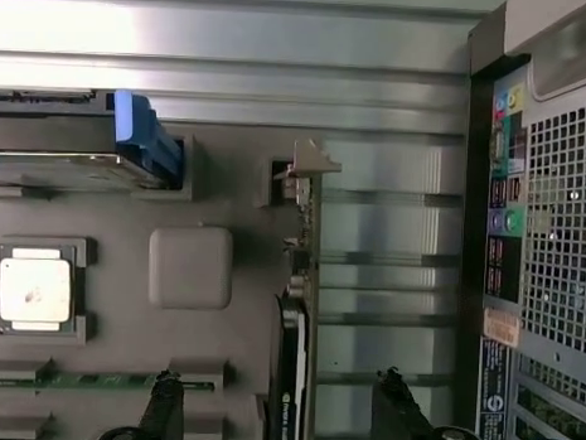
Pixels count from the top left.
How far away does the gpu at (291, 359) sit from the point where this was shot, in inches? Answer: It's about 9.5 in away.
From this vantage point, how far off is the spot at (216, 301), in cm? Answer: 17.3 cm from the camera.
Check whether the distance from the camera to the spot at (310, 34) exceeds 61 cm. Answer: No.
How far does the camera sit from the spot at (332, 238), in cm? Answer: It's about 32.5 cm away.
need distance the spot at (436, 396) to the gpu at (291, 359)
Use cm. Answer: They're about 14.0 cm apart.
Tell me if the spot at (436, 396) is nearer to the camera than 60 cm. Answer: Yes.
